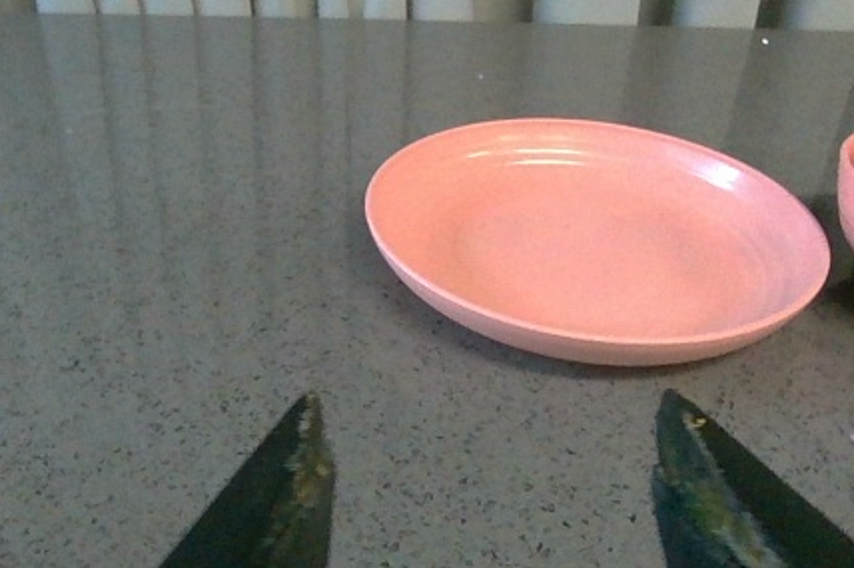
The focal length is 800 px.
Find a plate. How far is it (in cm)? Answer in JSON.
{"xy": [587, 242], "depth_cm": 35.9}
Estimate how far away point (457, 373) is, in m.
0.28
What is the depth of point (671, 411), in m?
0.09
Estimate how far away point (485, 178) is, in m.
0.41
